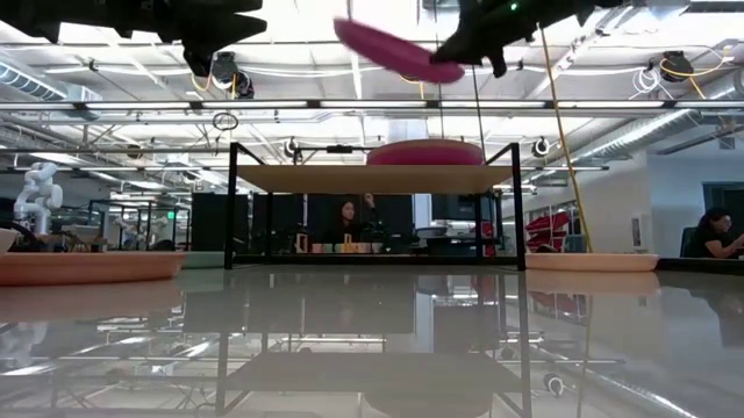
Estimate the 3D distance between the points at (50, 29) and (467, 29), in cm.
46.3
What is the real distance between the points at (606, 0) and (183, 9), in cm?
50.8
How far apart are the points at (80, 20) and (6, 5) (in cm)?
6.5
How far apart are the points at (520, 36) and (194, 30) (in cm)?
42.0
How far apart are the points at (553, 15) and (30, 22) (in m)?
0.581
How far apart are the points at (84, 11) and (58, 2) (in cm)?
2.1
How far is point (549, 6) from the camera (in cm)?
49.4
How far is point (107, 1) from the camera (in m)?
0.349
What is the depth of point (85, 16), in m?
0.364
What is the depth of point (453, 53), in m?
0.562
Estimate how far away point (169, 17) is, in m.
0.392
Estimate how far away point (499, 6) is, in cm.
52.2
